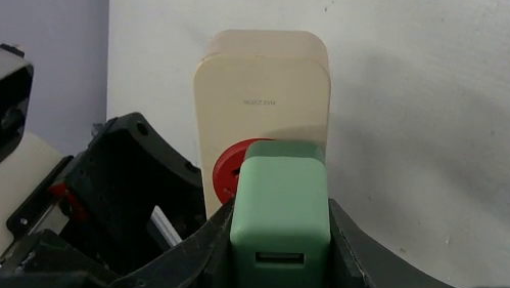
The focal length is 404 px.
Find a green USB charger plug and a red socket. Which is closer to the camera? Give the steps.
Green USB charger plug: at (278, 236), depth ≈ 10.7 cm
Red socket: at (225, 172), depth ≈ 14.5 cm
Comparison: 10.7 < 14.5
Answer: green USB charger plug
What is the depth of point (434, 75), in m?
0.19
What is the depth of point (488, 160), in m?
0.18
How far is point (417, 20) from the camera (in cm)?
19.4
